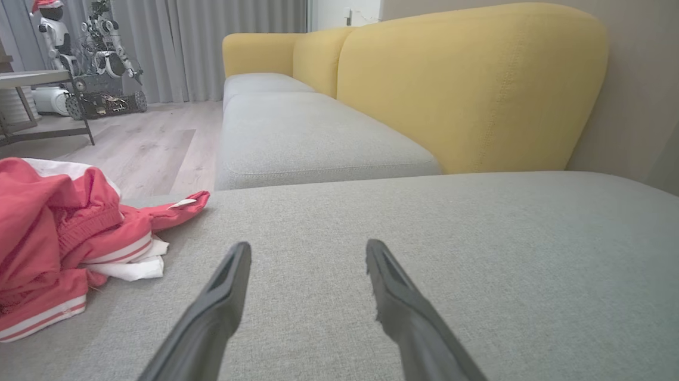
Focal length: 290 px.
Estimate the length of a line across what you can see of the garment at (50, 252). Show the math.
Real size ≈ 15.0 cm
Opposite edges: (6, 158), (79, 313)
Size in the image = √((79 - 6)² + (313 - 158)²) = 171 px
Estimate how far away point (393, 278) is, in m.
0.085
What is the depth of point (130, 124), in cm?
246.6
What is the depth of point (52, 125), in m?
2.440
